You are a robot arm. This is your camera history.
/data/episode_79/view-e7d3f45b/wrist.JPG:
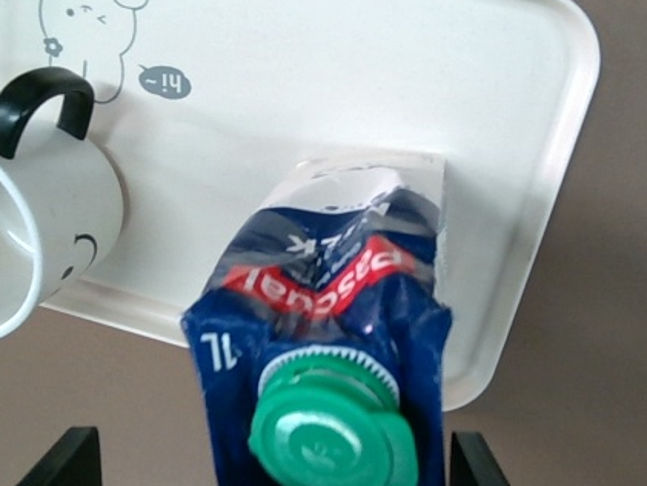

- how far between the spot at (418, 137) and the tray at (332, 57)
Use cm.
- 6 centimetres
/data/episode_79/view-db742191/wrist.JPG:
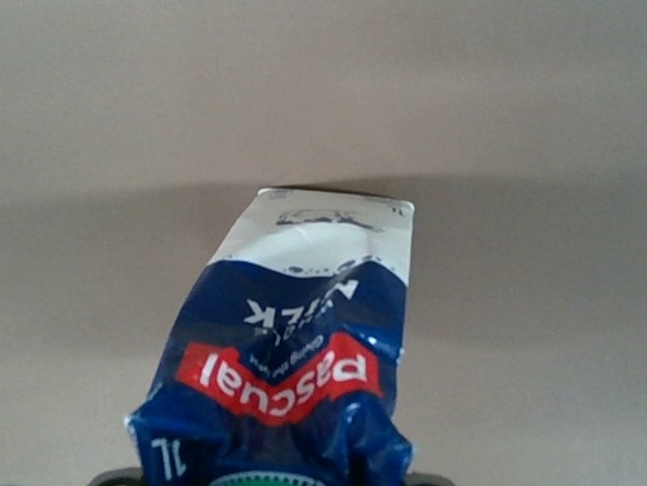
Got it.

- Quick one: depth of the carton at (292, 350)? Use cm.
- 13 centimetres
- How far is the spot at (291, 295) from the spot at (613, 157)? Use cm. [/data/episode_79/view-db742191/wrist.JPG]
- 20 centimetres
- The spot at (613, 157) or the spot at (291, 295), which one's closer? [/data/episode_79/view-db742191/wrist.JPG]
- the spot at (291, 295)
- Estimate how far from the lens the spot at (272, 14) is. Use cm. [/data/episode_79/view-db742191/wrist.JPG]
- 25 centimetres
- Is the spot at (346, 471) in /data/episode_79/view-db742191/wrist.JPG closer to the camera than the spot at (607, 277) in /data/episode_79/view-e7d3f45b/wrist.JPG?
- yep
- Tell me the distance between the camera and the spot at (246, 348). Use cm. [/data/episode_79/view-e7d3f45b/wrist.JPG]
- 13 centimetres
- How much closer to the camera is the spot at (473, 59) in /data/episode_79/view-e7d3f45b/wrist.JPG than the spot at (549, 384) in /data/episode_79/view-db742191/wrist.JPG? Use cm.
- 7 centimetres
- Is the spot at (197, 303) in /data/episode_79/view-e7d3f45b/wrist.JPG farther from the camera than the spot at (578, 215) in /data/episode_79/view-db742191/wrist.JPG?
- nope
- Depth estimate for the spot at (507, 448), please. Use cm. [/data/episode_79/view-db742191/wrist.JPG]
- 37 centimetres
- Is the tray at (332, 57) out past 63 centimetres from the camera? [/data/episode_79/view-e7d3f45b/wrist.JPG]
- nope
